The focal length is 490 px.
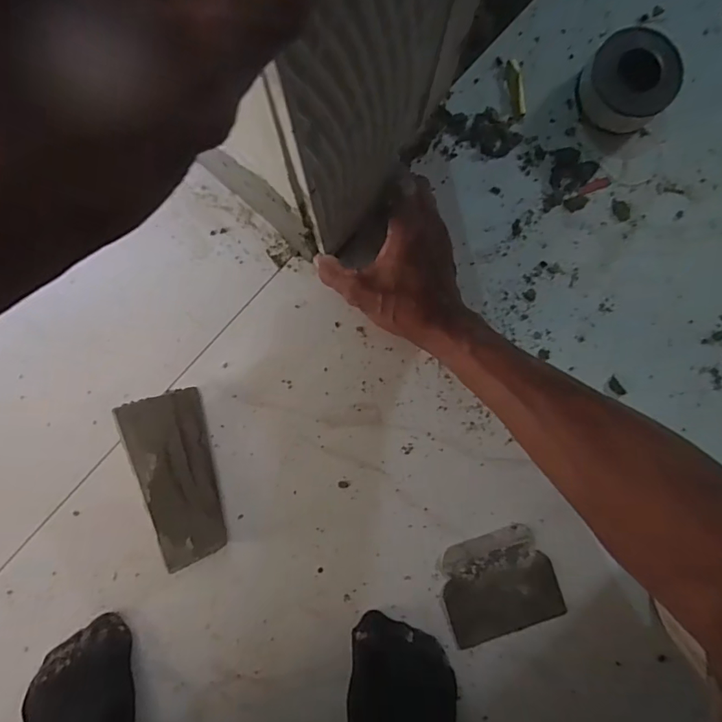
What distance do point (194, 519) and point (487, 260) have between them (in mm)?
375

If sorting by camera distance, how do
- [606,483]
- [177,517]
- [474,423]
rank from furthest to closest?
[474,423], [177,517], [606,483]

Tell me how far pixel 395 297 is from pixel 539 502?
0.842 ft

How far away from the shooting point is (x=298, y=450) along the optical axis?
484 millimetres

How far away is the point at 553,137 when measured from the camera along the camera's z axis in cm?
49.3

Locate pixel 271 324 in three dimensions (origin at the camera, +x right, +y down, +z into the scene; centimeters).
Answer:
(-8.8, -3.6, 48.6)

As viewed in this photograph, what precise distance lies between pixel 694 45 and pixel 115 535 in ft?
2.486

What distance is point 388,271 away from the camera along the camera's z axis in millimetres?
413

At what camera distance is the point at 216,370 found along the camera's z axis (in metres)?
0.485

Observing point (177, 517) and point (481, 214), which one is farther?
point (481, 214)

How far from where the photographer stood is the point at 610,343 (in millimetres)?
488

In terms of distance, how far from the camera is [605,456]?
307 mm

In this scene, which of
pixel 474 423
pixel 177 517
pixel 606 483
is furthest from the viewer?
pixel 474 423

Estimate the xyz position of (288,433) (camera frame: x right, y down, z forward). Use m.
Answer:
(-0.071, 0.071, 0.485)

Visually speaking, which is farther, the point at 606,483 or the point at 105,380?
the point at 105,380

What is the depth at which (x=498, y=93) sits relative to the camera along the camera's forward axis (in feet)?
1.619

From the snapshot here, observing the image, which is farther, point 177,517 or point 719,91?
point 719,91

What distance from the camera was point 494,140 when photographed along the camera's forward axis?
495 millimetres

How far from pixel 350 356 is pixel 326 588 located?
0.750 ft

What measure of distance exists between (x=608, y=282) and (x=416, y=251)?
219 mm

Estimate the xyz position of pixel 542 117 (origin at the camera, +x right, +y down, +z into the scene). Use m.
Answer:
(0.182, -0.245, 0.495)

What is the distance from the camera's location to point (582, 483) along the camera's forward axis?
0.319m

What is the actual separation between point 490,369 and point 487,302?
0.477ft
